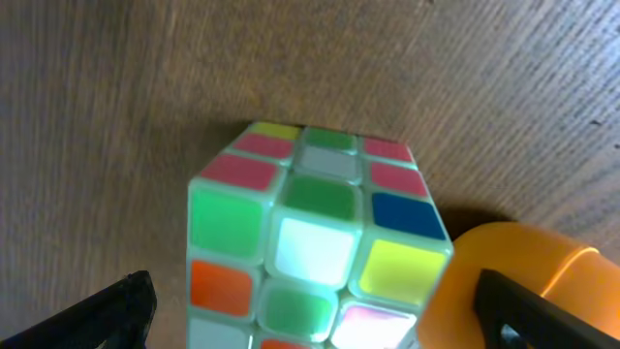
Which way would you flick the cube at pixel (317, 211), right or left from the camera's view, to shrink its gap to the orange toy? Right.
Suppose the orange toy is centered in the frame; which way should the camera turn to center the cube at pixel (317, 211) instead, right or left? Left.
